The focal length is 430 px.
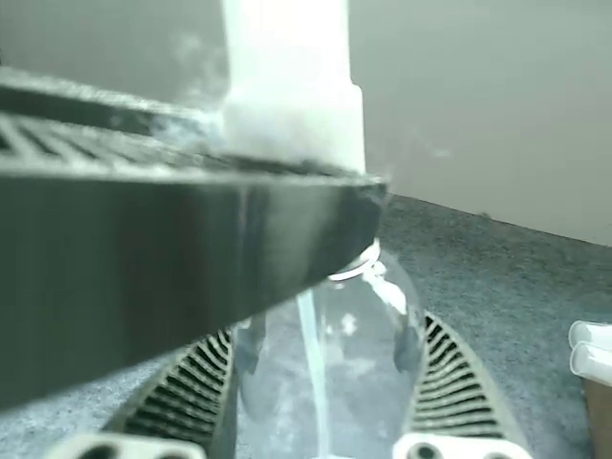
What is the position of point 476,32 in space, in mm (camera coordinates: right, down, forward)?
(142, -177, 387)

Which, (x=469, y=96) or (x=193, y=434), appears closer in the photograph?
(x=193, y=434)

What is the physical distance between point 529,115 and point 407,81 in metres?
0.117

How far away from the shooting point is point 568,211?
425mm

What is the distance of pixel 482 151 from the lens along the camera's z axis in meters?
0.432

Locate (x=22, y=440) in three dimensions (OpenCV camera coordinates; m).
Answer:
(-0.149, 0.107, 0.216)

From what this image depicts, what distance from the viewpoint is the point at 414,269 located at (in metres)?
0.372

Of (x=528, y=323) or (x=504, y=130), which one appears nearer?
(x=528, y=323)

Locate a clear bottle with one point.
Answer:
(368,307)

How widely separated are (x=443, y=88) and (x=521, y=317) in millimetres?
226

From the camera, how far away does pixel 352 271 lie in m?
0.094

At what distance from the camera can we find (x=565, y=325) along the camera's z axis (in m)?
0.324

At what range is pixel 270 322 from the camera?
97 millimetres

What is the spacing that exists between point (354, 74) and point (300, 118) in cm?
40.2

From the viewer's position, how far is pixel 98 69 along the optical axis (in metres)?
0.560

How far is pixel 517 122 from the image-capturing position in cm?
40.8

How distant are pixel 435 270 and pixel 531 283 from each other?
79 mm

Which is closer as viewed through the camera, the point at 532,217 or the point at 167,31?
the point at 532,217
